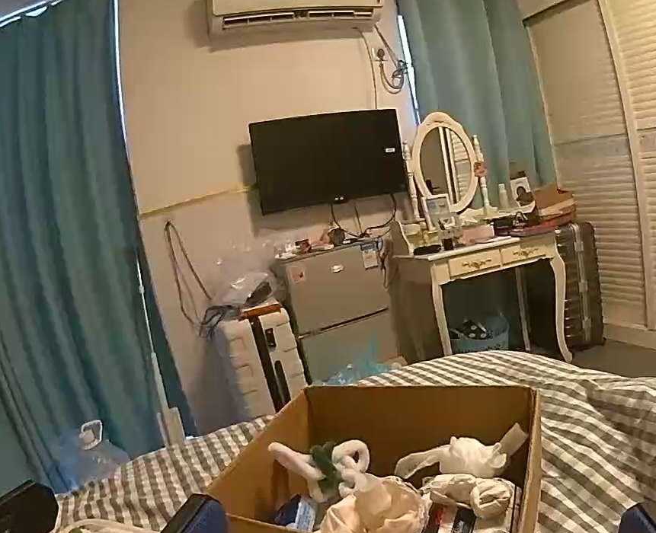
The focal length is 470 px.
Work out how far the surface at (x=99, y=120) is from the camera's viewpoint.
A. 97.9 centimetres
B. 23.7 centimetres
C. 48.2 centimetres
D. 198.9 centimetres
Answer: D.
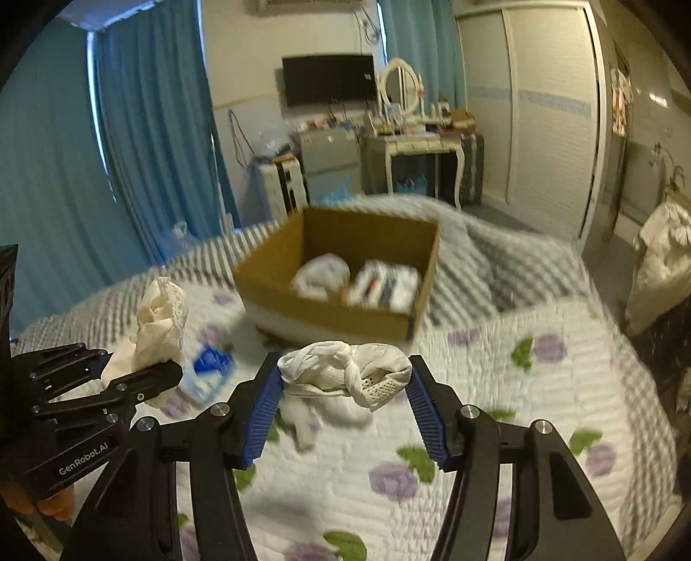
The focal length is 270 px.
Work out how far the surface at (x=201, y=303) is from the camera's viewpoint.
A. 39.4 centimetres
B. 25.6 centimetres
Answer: A.
